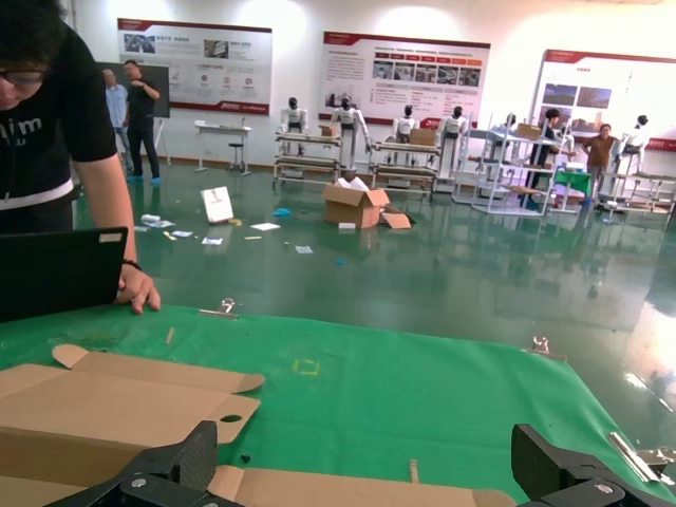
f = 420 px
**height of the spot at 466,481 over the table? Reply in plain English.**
Its height is 0.000 m.

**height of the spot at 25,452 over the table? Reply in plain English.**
It's 0.029 m up.

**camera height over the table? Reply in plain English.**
It's 0.362 m up.

